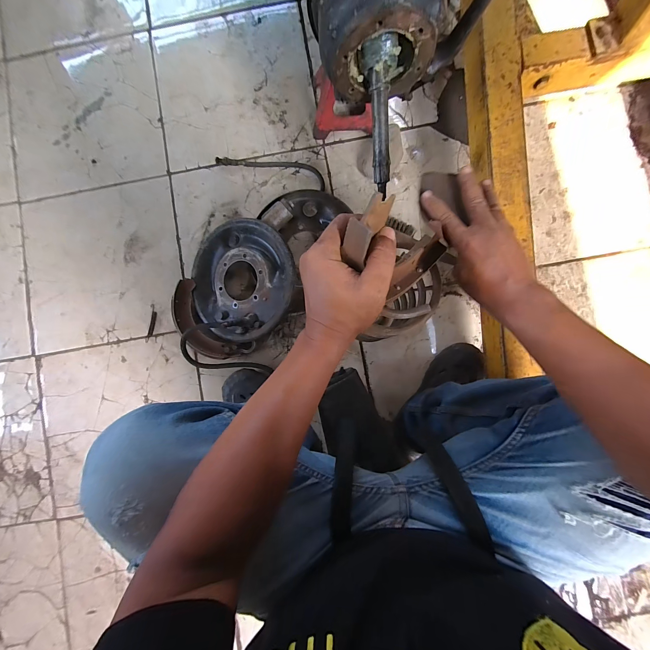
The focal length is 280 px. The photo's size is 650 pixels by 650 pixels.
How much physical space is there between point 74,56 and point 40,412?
2.992 feet

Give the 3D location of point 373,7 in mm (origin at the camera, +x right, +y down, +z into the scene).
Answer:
(57, -371, 326)

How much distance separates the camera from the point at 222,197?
0.712 metres

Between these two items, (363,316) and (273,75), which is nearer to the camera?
(363,316)

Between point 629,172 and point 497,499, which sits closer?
point 497,499

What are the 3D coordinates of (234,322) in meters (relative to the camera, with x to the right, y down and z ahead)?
(-0.202, -0.006, 0.619)

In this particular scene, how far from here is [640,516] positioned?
264mm

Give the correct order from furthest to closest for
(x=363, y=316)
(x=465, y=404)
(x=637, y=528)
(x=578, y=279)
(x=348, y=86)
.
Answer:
(x=578, y=279) > (x=465, y=404) > (x=348, y=86) > (x=637, y=528) > (x=363, y=316)

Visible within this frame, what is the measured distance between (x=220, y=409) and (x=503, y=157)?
648 mm

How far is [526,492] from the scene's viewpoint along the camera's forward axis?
1.029 ft

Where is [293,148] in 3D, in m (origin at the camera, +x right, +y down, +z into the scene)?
(-0.080, -0.448, 0.708)

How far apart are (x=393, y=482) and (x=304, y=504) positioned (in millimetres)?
131

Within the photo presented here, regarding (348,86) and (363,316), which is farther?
(348,86)

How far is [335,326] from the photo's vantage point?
0.239m

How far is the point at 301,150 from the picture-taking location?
2.322 feet

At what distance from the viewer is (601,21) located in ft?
1.677

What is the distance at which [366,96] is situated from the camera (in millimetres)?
447

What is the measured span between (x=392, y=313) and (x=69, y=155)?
928 mm

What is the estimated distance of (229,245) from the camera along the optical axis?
669mm

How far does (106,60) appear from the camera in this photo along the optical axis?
2.363ft

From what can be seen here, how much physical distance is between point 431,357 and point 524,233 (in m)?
0.321

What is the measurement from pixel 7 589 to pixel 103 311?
0.695 meters

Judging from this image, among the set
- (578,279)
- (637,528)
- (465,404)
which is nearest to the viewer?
(637,528)
